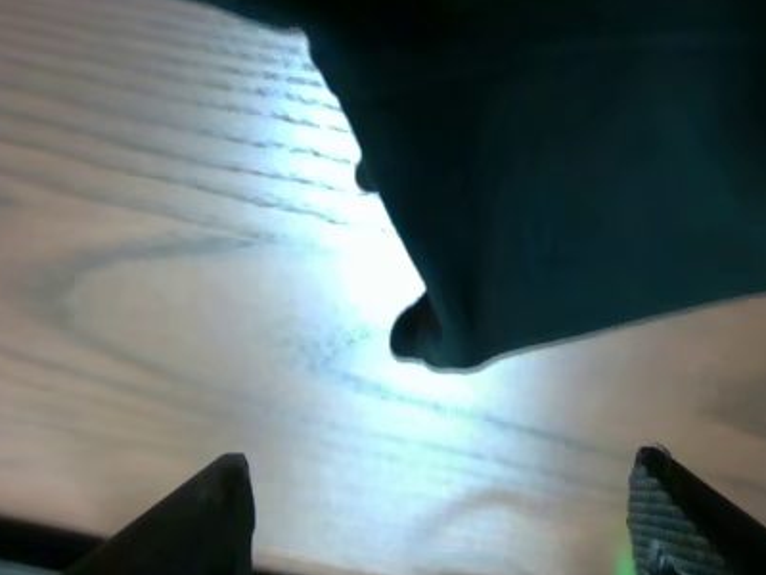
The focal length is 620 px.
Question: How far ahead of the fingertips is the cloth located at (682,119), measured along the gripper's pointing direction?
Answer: 7.6 cm

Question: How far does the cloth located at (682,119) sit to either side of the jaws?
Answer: Right 5.7 cm

